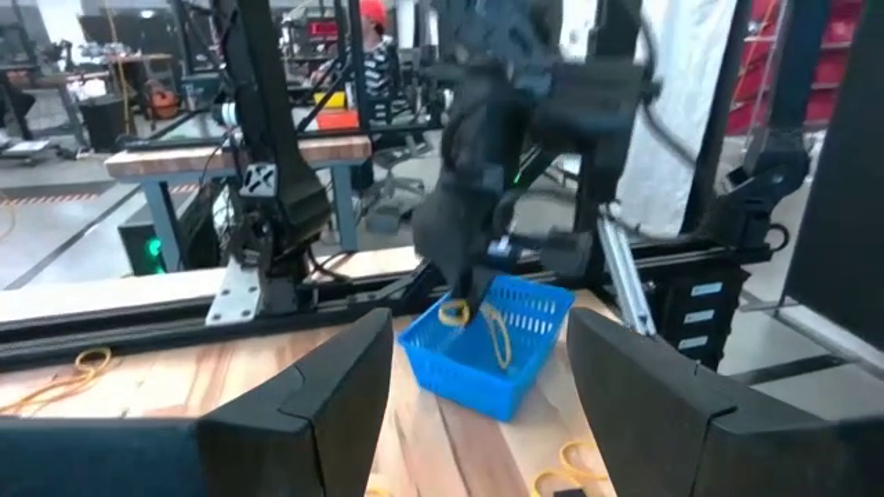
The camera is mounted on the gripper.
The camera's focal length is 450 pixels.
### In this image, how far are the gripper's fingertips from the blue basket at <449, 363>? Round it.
I estimate 27cm.

